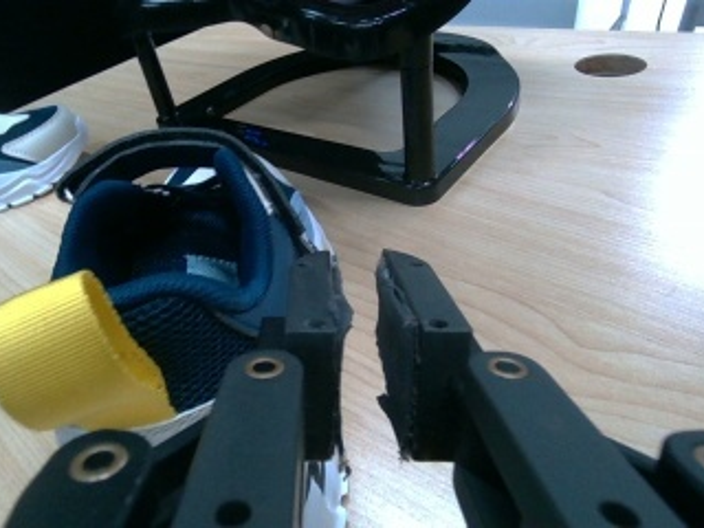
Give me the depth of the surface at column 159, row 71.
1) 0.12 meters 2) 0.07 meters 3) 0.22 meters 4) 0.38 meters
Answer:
4
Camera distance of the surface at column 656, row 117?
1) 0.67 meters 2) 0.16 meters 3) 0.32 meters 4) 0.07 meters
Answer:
3
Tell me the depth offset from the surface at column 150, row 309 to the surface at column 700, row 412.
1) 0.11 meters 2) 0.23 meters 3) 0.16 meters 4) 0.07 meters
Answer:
4
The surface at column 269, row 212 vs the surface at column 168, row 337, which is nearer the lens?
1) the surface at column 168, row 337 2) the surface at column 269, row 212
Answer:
1
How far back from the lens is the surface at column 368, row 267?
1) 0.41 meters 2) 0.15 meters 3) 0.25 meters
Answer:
3
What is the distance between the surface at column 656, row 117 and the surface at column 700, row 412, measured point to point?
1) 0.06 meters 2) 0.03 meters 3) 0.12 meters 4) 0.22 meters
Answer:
4
